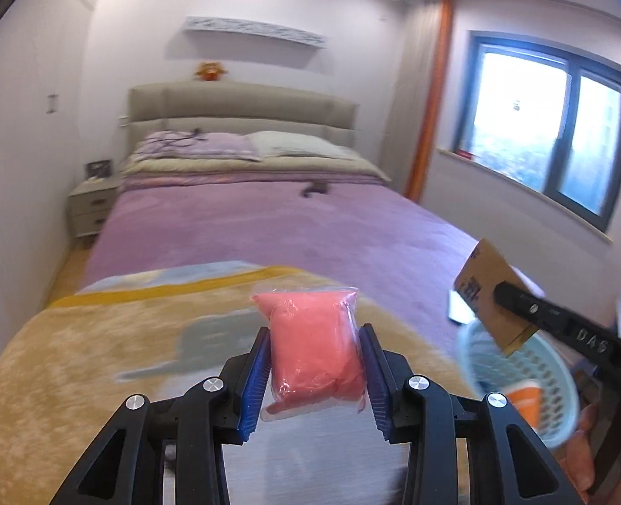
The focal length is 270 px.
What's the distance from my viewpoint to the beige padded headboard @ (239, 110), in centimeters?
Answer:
From the viewpoint of this photo, the beige padded headboard @ (239, 110) is 174.7 cm away.
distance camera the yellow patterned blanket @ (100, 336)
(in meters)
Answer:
Relative to the camera, the yellow patterned blanket @ (100, 336) sits at a depth of 0.207 m.
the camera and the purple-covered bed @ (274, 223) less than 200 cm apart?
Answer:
yes
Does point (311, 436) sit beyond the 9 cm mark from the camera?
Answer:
yes
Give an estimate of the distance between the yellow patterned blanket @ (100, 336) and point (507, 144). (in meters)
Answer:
From the yellow patterned blanket @ (100, 336) to point (507, 144) it is 2.444 m.
